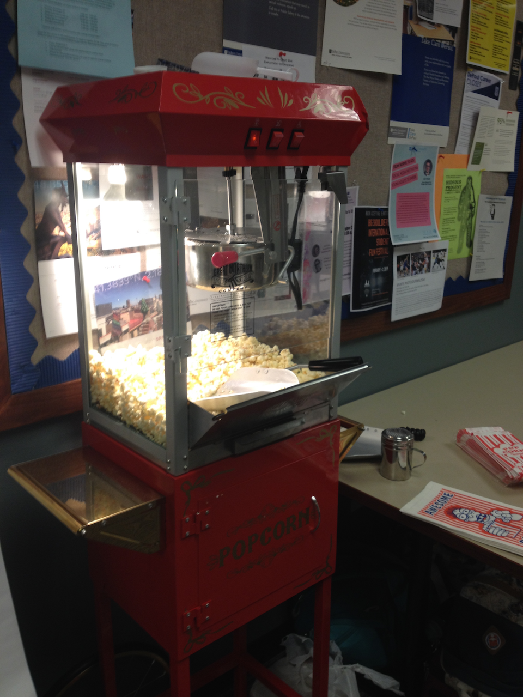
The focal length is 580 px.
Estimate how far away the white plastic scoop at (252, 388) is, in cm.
93.7
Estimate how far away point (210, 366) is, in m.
0.975
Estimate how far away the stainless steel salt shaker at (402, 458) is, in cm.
136.1
